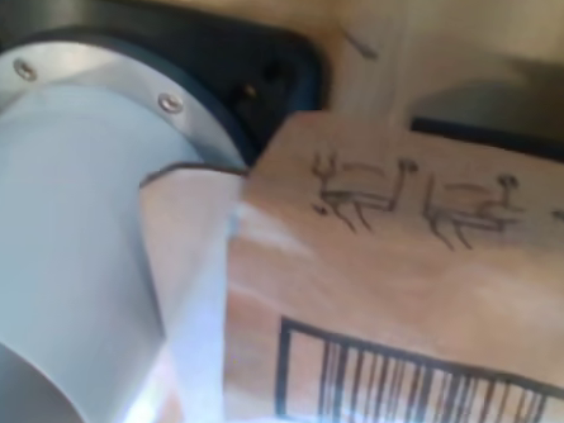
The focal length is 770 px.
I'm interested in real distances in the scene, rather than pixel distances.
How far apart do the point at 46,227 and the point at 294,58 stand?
92 mm

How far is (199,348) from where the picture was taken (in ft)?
0.759

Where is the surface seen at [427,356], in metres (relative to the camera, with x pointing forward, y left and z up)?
(0.177, -0.033, -0.033)

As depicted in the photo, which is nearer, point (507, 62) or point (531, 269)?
point (531, 269)

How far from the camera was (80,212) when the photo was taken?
22.9 cm

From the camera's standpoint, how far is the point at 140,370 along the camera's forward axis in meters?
0.234

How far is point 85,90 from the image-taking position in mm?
268

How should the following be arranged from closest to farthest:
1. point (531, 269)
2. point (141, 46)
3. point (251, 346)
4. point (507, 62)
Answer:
point (531, 269), point (251, 346), point (507, 62), point (141, 46)

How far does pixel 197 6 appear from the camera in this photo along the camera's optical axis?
255 mm

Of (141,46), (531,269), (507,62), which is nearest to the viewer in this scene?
(531,269)

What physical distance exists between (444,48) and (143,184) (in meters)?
0.104

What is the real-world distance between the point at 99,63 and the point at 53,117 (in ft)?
0.078

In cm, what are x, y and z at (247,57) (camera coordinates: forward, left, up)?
(25.4, 1.1, 5.0)

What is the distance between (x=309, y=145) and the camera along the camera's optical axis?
18.3cm

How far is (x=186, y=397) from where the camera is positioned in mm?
256

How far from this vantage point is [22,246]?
21.4 centimetres

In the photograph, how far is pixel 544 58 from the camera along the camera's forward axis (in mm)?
226

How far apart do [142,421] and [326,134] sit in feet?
0.990

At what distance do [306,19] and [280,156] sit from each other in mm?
79

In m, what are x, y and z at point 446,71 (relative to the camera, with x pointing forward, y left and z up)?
(0.239, -0.050, 0.043)

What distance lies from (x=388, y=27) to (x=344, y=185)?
0.082 m

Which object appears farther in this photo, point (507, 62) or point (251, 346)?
point (507, 62)

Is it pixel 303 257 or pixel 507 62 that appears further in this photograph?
pixel 507 62
